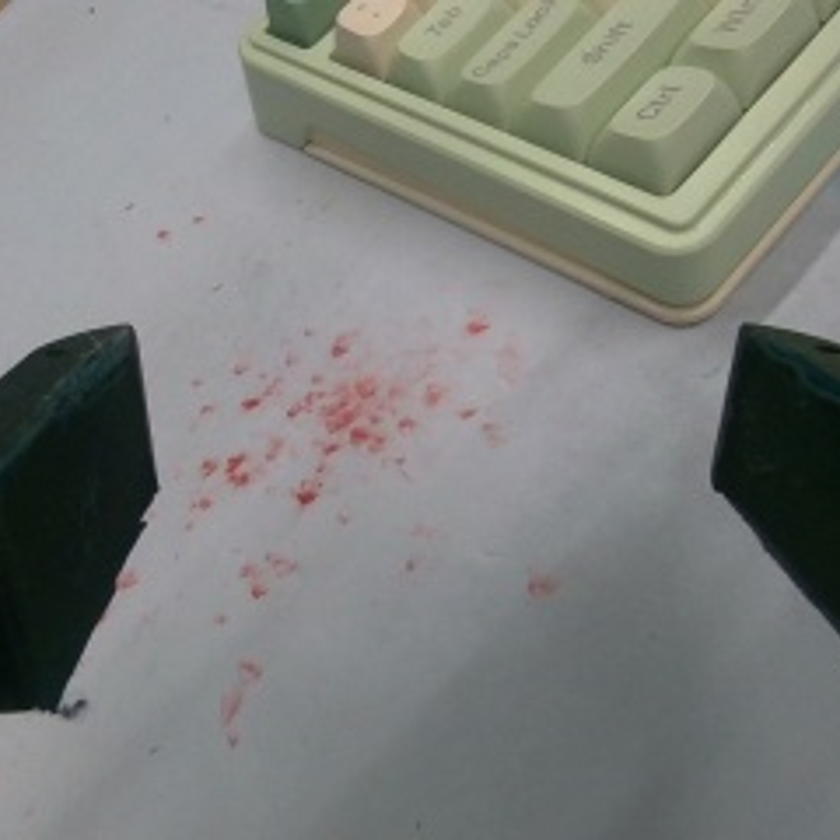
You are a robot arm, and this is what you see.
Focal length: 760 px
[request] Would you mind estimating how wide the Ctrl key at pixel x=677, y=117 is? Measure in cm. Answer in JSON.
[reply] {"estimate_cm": 1.6}
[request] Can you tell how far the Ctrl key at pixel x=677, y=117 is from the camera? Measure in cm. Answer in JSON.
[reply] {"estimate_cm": 13.0}
